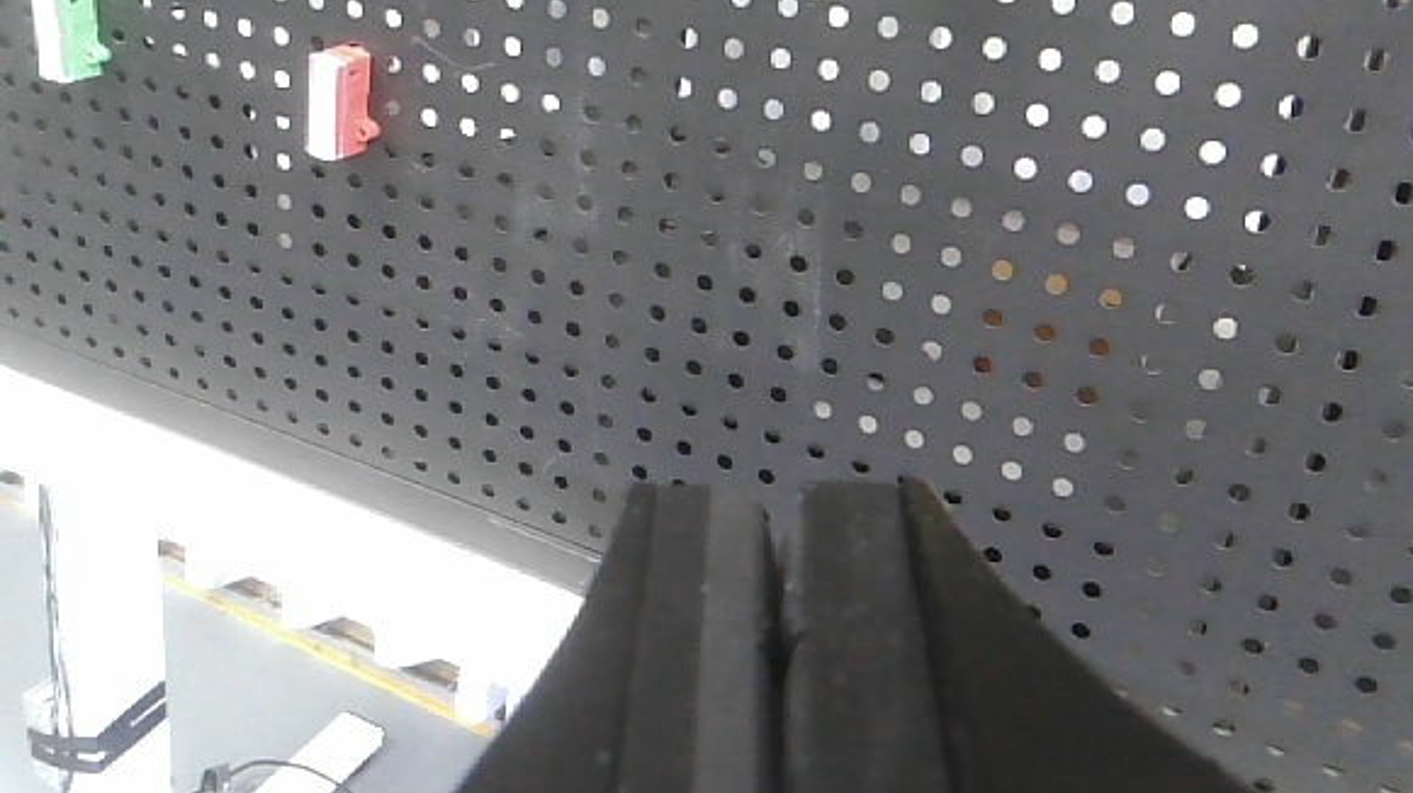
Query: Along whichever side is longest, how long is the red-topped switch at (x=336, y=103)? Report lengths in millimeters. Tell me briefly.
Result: 40 mm end to end.
